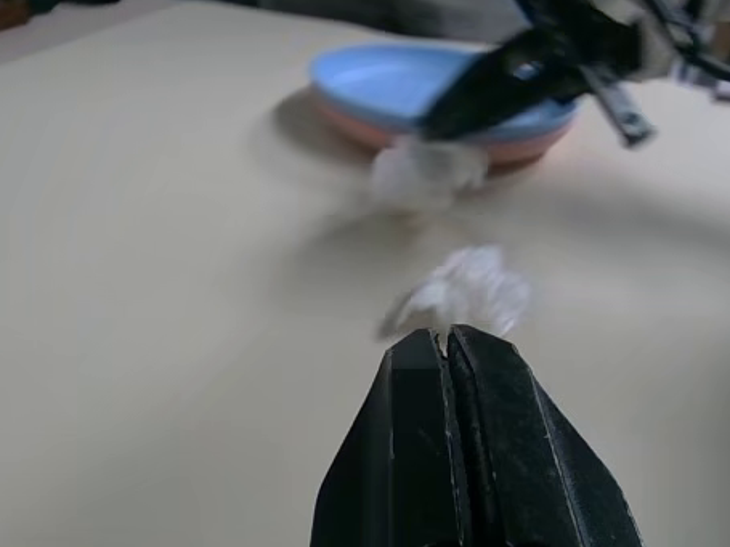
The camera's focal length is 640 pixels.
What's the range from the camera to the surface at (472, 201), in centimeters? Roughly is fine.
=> That's 37 centimeters.
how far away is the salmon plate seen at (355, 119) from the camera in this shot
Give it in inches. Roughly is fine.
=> Close to 15 inches.
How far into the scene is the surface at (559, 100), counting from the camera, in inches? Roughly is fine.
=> That's 12 inches.
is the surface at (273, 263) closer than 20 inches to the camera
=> Yes
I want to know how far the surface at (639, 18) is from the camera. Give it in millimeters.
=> It's 277 millimeters away.
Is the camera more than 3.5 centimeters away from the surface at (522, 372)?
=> Yes
